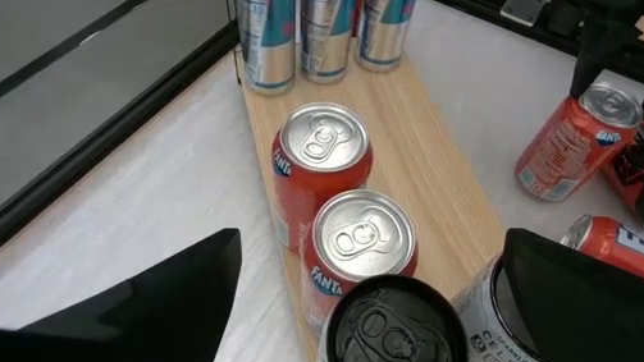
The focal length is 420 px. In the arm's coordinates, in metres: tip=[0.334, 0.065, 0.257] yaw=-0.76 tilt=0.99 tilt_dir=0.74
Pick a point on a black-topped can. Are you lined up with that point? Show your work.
Black-topped can: pixel (392, 354)
Spot straight below the gripper: (342, 318)
Offset right in the picture ≈ 0.019 m
Offset up in the picture ≈ -0.013 m
Picture right, in the arm's axes = (cos(yaw), sin(yaw)) = (cos(-0.76), sin(-0.76)) = (0.725, -0.689)
Picture up, in the arm's axes = (-sin(yaw), cos(yaw)) = (0.689, 0.725)
Move = offset right · picture right + offset up · picture up = 0.019 · (0.725, -0.689) + (-0.013) · (0.689, 0.725) = (0.005, -0.023) m
New position = tip + move = (0.334, 0.065) + (0.005, -0.023) = (0.339, 0.042) m
Distance to move = √(0.005² + (-0.023)²) = 0.024 m
Lined up (within 0.02 m)? 0.024 ≥ 0.02, so no
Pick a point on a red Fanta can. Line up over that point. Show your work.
Red Fanta can: pixel (590, 125)
Spot straight below the gripper: (342, 318)
Offset right in the picture ≈ 0.229 m
Offset up in the picture ≈ 0.196 m
Picture right, in the arm's axes = (cos(yaw), sin(yaw)) = (cos(-0.76), sin(-0.76)) = (0.725, -0.689)
Picture up, in the arm's axes = (-sin(yaw), cos(yaw)) = (0.689, 0.725)
Move = offset right · picture right + offset up · picture up = 0.229 · (0.725, -0.689) + 0.196 · (0.689, 0.725) = (0.301, -0.016) m
New position = tip + move = (0.334, 0.065) + (0.301, -0.016) = (0.635, 0.049) m
Distance to move = √(0.301² + (-0.016)²) = 0.301 m
Lined up to begin with (within 0.02 m)? 0.301 ≥ 0.02, so no
